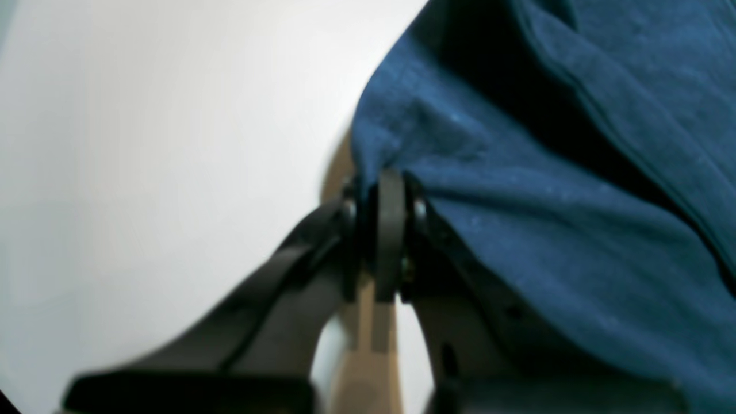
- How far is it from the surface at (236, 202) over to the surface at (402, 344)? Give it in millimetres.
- Around 86 mm.
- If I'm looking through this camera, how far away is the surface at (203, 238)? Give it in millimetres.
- Around 119 mm.
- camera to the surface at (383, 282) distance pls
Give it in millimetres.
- Around 105 mm.
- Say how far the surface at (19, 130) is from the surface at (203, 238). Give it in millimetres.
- Around 83 mm.
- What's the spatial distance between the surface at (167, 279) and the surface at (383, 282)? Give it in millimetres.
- Around 81 mm.
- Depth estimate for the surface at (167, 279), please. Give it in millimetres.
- Around 116 mm.
